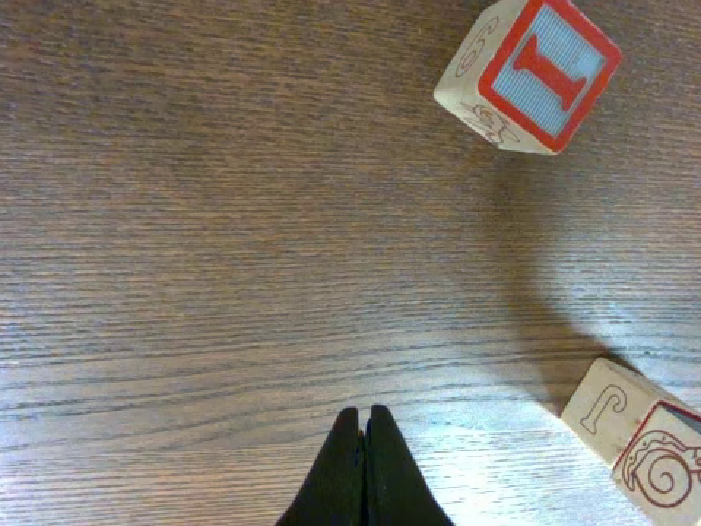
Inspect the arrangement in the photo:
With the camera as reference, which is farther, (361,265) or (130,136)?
(361,265)

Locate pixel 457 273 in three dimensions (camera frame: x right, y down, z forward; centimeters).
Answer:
(3.6, 0.4, 15.8)

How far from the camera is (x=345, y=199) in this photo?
5.71 inches

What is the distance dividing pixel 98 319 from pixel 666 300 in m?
0.200

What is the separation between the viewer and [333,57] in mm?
133

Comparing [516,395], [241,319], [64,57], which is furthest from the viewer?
[516,395]

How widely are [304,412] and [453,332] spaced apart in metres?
0.058

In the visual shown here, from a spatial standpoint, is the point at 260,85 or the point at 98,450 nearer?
the point at 260,85

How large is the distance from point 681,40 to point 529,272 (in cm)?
9.0

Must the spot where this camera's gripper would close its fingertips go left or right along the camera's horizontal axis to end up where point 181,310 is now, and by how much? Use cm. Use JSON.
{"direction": "left", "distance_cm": 5.4}

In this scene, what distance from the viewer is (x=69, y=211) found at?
0.436ft

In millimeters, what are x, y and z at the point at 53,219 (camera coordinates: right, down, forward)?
(-82, -12, 133)

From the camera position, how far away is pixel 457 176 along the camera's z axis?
149 millimetres

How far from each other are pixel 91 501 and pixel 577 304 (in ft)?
0.593

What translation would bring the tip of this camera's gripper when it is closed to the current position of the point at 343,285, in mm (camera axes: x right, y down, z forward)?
(-5, -27, 57)

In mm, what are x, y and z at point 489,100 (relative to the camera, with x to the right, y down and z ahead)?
(34, -39, 113)

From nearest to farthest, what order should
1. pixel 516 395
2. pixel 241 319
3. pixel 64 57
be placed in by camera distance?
pixel 64 57 < pixel 241 319 < pixel 516 395

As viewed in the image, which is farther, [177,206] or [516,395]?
[516,395]

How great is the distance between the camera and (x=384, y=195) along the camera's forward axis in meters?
0.147

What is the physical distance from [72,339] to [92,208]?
0.040 meters

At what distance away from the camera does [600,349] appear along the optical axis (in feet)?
0.584

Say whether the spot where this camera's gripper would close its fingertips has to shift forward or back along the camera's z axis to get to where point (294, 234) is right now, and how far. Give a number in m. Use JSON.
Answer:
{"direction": "forward", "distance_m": 0.050}

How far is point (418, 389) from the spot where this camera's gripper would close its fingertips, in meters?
0.077

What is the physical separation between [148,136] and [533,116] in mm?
102

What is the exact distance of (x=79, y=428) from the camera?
0.150m

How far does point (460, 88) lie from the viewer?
0.122m

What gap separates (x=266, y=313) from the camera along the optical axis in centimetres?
15.1
